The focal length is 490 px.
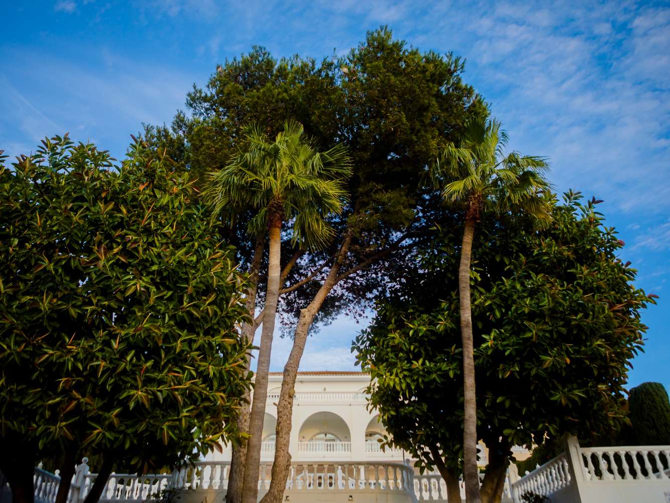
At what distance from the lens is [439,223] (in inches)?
567

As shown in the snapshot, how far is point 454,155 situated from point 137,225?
7.23 metres

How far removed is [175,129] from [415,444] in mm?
11811

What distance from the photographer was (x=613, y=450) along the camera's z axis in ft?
39.6

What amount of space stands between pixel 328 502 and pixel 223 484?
277 centimetres

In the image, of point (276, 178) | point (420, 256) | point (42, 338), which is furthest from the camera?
point (420, 256)

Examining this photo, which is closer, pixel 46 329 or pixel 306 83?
pixel 46 329

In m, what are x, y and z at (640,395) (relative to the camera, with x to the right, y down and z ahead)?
(8.81, 4.13, 14.20)

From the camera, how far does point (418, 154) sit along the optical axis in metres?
13.0

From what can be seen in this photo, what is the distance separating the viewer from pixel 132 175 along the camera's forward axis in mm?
9749

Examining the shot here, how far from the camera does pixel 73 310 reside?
24.9 feet

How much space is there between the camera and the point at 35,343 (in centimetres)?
741

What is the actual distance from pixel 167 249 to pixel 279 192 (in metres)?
3.04

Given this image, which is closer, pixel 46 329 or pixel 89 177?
pixel 46 329

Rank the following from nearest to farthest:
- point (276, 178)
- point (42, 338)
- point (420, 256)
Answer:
1. point (42, 338)
2. point (276, 178)
3. point (420, 256)

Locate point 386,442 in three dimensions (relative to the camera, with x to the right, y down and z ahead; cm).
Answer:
(129, 479, 1227)

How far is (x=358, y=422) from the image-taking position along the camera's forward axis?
1081 inches

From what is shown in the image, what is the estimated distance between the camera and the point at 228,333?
9114 millimetres

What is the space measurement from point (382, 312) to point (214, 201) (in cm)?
542

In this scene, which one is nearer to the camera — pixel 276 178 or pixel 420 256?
pixel 276 178

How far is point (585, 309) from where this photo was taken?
35.3 ft

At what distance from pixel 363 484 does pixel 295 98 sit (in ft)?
34.9

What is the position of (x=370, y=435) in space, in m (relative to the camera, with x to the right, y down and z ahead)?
(2.42, 12.64, 33.66)
